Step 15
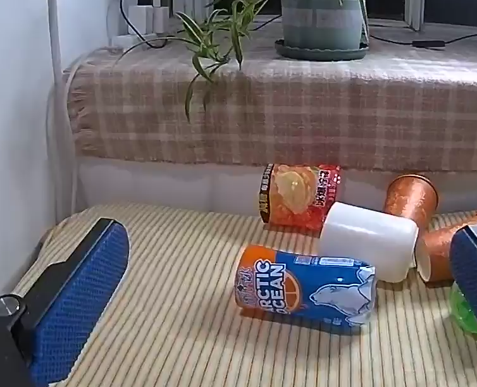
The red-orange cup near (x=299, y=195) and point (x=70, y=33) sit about 41.7 cm from each other.
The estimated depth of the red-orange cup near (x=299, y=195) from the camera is 46.0 cm.
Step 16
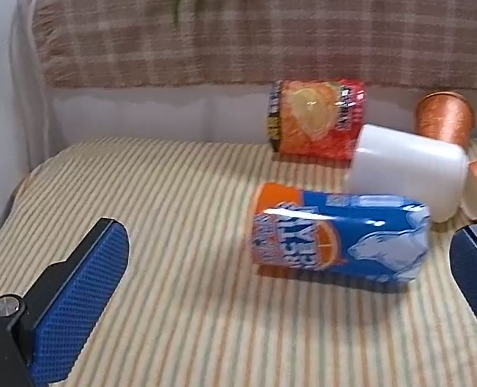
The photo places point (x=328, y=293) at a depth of 28.3 cm.
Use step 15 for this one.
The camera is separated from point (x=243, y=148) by 52.2 cm.
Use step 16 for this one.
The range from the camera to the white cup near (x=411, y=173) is 29.3 cm.
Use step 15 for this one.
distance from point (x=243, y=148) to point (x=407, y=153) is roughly 22.2 cm
